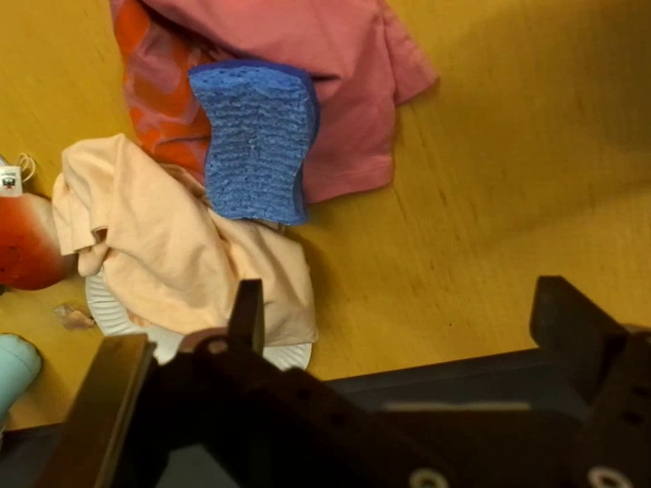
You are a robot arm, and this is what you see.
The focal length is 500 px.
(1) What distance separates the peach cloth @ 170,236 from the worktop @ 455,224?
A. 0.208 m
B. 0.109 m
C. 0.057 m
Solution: A. 0.208 m
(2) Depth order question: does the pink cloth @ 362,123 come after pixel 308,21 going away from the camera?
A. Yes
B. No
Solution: A. Yes
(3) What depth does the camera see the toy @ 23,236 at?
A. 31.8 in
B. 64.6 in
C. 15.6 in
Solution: C. 15.6 in
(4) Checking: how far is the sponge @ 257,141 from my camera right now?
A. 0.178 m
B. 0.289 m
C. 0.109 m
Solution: B. 0.289 m
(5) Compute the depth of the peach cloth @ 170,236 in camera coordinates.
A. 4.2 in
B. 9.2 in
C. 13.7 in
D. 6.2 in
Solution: C. 13.7 in
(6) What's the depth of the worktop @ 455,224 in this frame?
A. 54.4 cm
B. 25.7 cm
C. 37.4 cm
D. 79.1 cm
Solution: C. 37.4 cm
